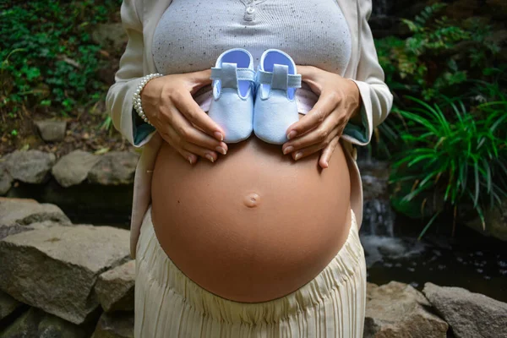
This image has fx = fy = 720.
Wider than 2.4 cm? I mean the blue baby shoe located at (233, 94).

Yes

Report the point-to-point distance between the blue baby shoe located at (233, 94) and the pearl bracelet located at (139, 96). Round it.

Around 15 cm

Where along the depth axis is the pearl bracelet located at (139, 96), counting from the camera? Round it.

Around 94 cm

Tell me how far into the scene the blue baby shoe located at (233, 94) sits, measured from the camera. Round it.

Around 86 cm

